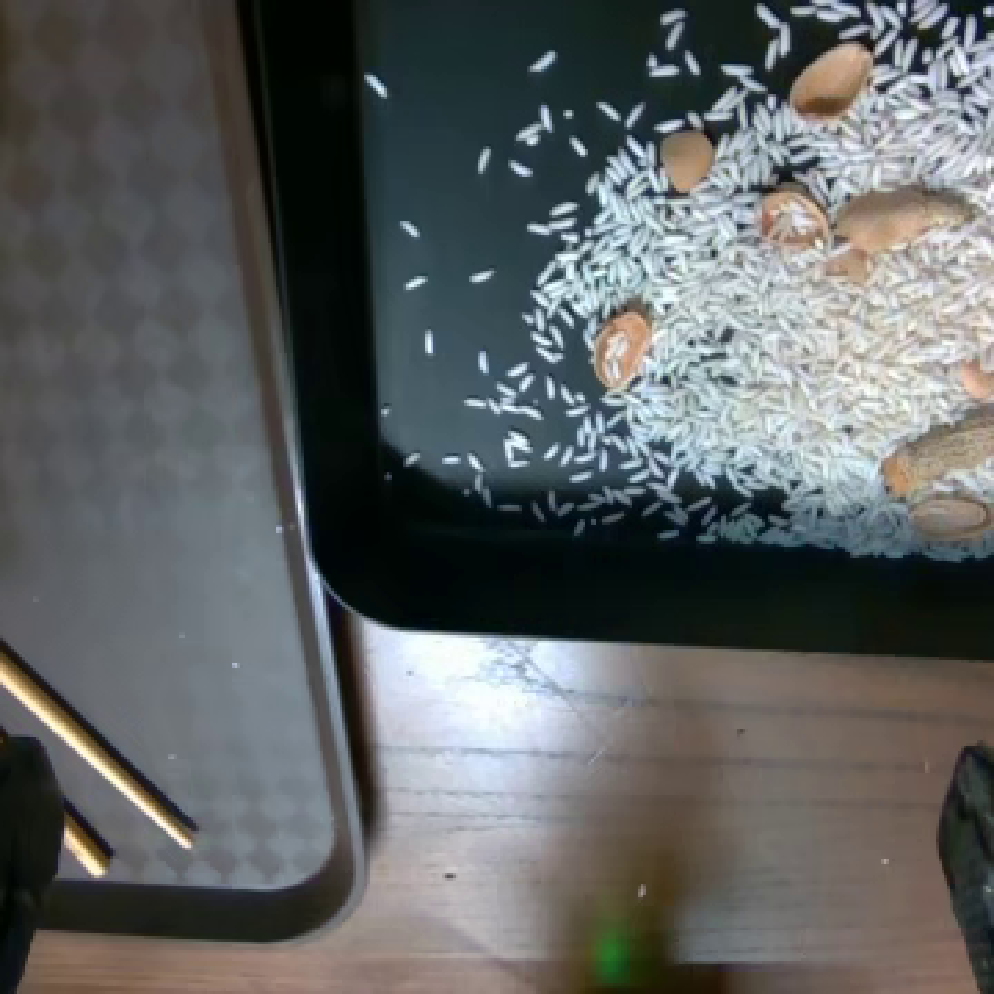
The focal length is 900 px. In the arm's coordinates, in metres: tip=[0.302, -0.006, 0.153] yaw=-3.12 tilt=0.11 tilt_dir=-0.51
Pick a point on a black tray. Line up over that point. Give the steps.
Black tray: at (437, 564)
Spot straight below the gripper: (548, 404)
Offset right in the picture ≈ -0.031 m
Offset up in the picture ≈ -0.045 m
Picture right, in the arm's axes = (cos(yaw), sin(yaw)) = (cos(-3.12), sin(-3.12)) = (-1.000, -0.022)
Picture up, in the arm's axes = (-sin(yaw), cos(yaw)) = (0.022, -1.000)
Move = offset right × picture right + offset up × picture up = -0.031 × (-1.000, -0.022) + (-0.045) × (0.022, -1.000) = (0.030, 0.046) m
New position = tip + move = (0.302, -0.006) + (0.030, 0.046) = (0.332, 0.040) m
Length of the move = √(0.030² + 0.046²) = 0.055 m
Already lined up (within 0.02 m)? 0.055 ≥ 0.02, so no
